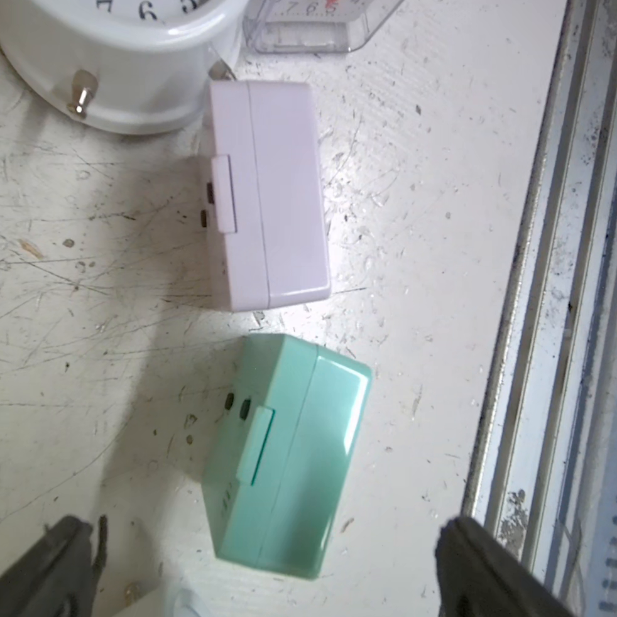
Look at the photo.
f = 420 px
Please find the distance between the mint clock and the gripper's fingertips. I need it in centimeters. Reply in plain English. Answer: roughly 2.6 centimeters
